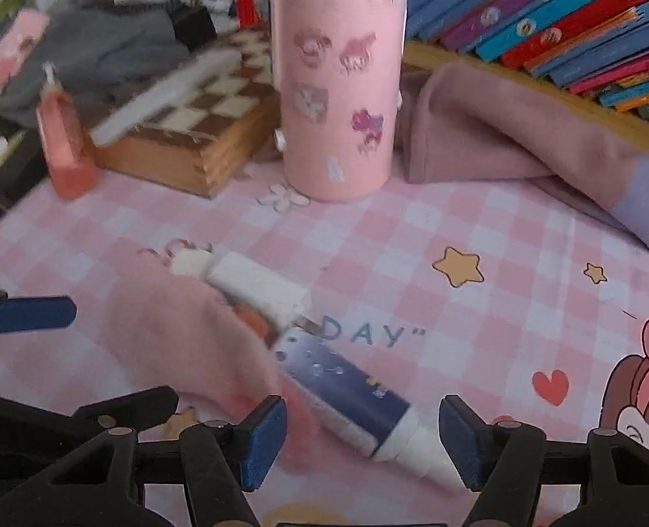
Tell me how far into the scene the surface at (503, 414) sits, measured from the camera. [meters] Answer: 0.213 m.
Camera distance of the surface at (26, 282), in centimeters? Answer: 28.1 cm.
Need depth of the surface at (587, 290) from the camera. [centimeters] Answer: 26.7 cm.
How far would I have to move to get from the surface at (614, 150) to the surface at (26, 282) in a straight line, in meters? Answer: 0.468 m.
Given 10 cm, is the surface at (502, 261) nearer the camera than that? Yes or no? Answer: No.
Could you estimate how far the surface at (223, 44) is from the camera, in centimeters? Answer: 42.9 cm.
